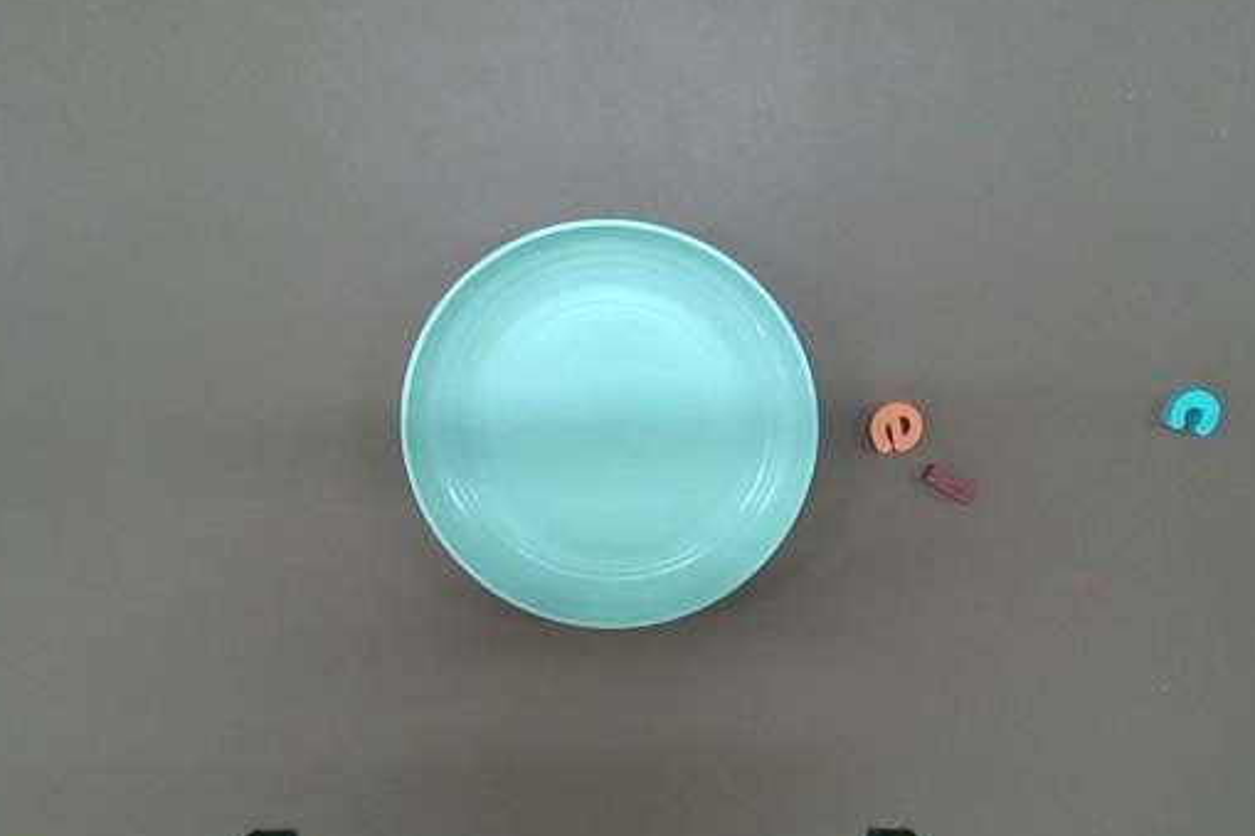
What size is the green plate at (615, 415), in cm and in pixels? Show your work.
Actual span ≈ 19.6 cm
Edges: (403, 424), (817, 424)
Span in the image = 817 - 403 = 414 px
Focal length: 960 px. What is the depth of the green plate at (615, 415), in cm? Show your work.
Depth = focal length × actual span / span in the image = 960 × 19.6 / 414 = 45.4 cm
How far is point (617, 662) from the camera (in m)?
0.510
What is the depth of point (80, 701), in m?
0.515
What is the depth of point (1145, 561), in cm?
49.5
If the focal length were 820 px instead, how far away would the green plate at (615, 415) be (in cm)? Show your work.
Depth = focal length × actual span / span in the image = 820 × 19.6 / 414 = 38.8 cm
